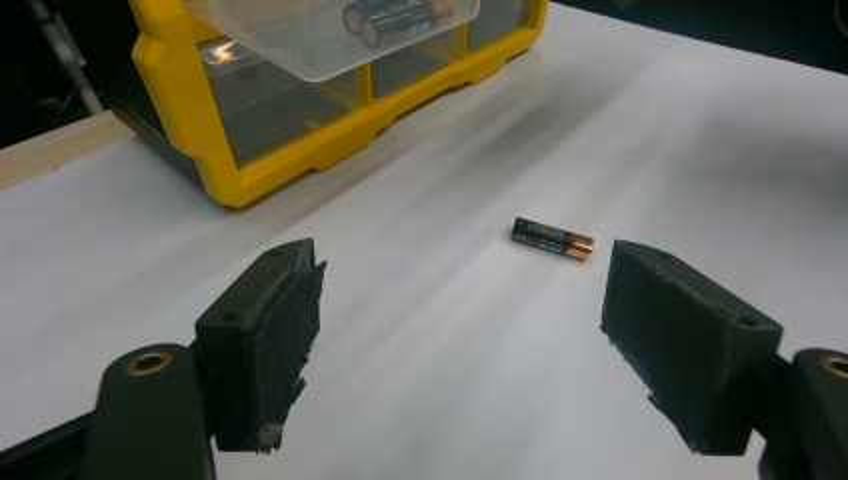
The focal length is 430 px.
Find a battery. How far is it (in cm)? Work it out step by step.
Location: (567, 245)
Edge pixels: (513, 228), (593, 251)
Size in pixels = √((593 − 513)² + (251 − 228)²) = 83 px
Actual size ≈ 5.1 cm
Depth = focal length × actual size ÷ size in pixels = 430 × 5.1 ÷ 83 = 26.4 cm
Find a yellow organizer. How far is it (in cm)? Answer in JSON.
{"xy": [263, 125], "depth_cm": 27.3}
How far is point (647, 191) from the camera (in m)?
0.321
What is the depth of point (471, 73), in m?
0.408
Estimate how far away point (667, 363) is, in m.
0.081
